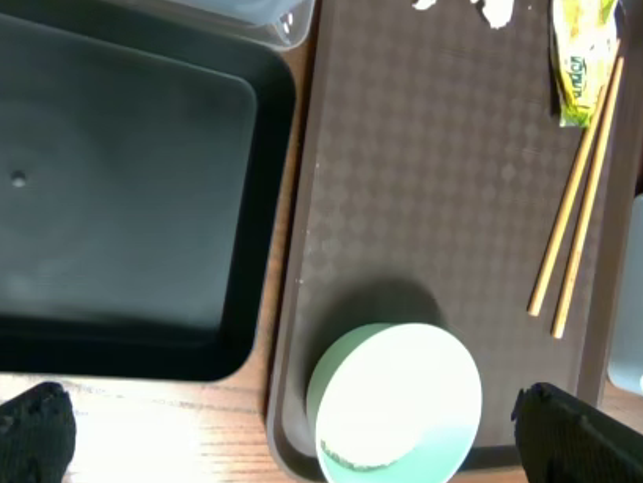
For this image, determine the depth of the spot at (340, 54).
approximately 33.2 centimeters

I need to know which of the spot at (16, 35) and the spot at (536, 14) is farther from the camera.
the spot at (536, 14)

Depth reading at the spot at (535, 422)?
approximately 9.1 centimeters

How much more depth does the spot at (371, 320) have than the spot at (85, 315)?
approximately 7.8 centimeters

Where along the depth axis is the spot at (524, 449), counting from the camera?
approximately 9.6 centimeters

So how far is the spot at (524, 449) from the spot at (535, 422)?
approximately 0.8 centimeters

